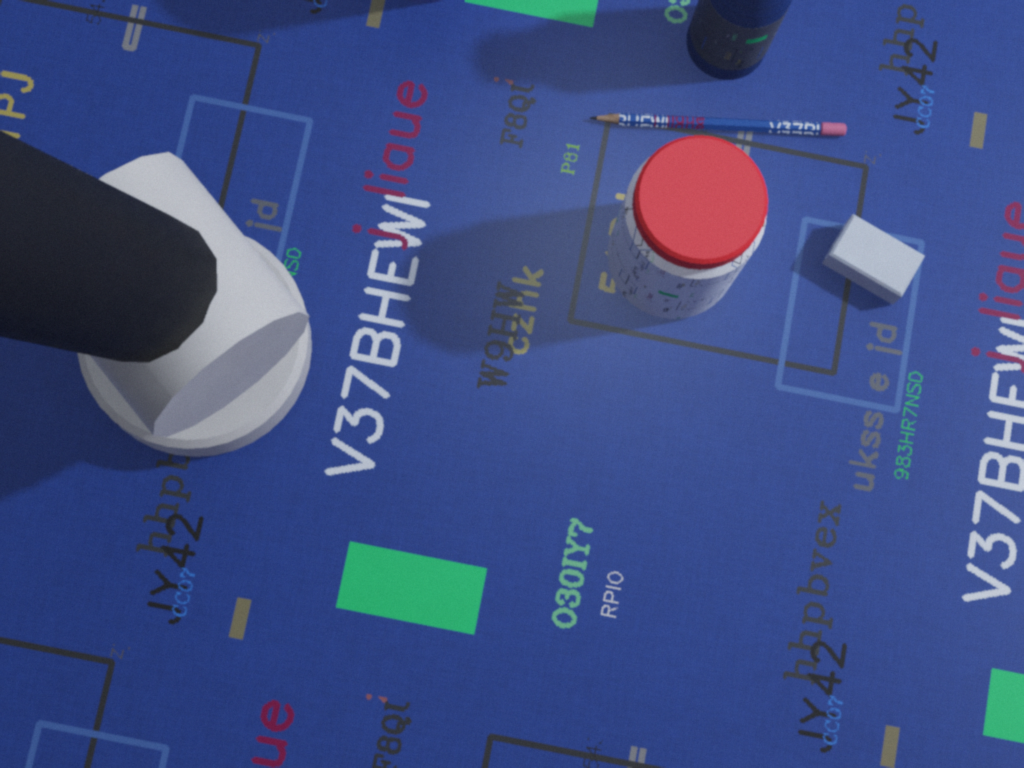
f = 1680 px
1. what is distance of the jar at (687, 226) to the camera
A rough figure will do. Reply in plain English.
From the lens, the jar at (687, 226) is about 82 centimetres away.
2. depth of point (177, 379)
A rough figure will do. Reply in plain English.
Measured from the camera, point (177, 379) is 75 centimetres away.
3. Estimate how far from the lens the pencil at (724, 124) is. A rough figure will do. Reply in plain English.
In this image, the depth of the pencil at (724, 124) is roughly 95 centimetres.
